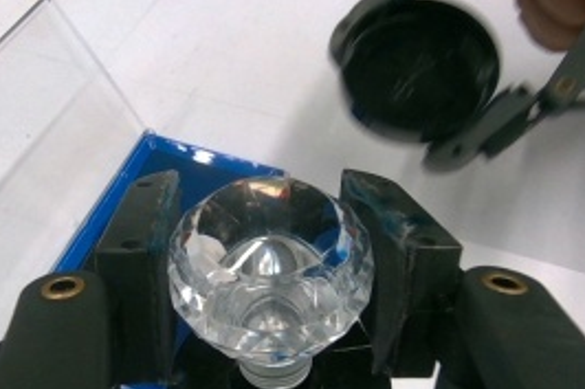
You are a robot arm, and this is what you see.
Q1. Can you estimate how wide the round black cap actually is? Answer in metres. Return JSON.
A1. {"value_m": 0.053}

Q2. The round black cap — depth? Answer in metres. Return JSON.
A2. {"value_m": 0.166}

